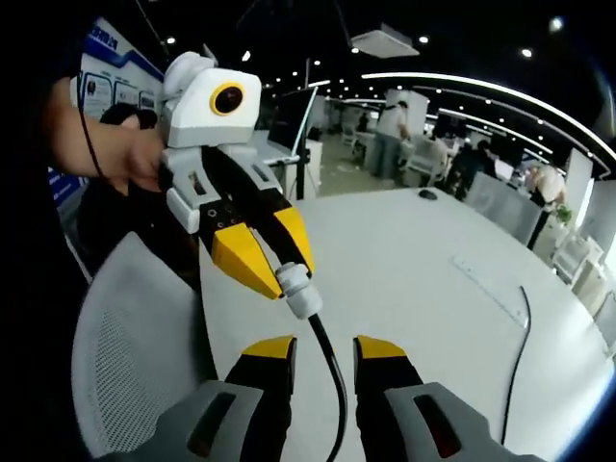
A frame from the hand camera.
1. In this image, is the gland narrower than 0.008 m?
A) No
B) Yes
A
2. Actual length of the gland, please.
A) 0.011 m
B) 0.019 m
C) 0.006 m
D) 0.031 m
D
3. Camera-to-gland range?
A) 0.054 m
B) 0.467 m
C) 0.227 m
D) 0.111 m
D
